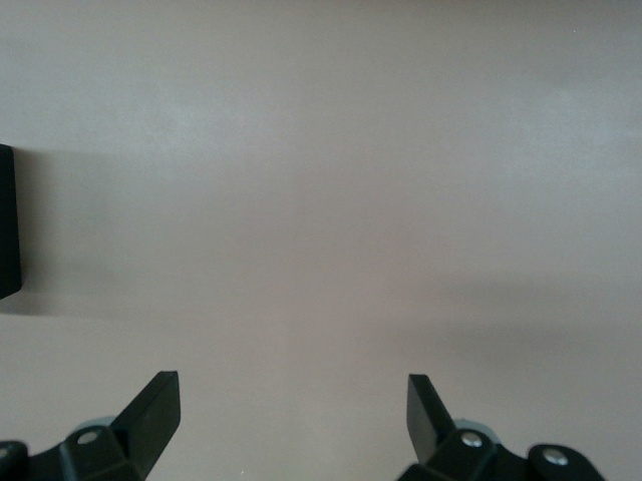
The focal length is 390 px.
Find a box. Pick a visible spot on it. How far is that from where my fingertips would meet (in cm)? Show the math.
Where the fingertips would meet: at (298, 383), depth ≈ 16.4 cm
Box: at (8, 220), depth ≈ 55.9 cm
Forward = object depth - fingertip depth = 55.9 - 16.4 = 39.5 cm
Right of the fingertips ≈ -44.7 cm
Down from the fingertips ≈ -9.0 cm
Total distance = √(forward² + right² + down²) = √(39.5² + (-44.7)² + (-9.0)²) = 60.3 cm
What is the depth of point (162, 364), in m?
0.61
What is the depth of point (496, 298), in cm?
57.1
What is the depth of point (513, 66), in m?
0.52
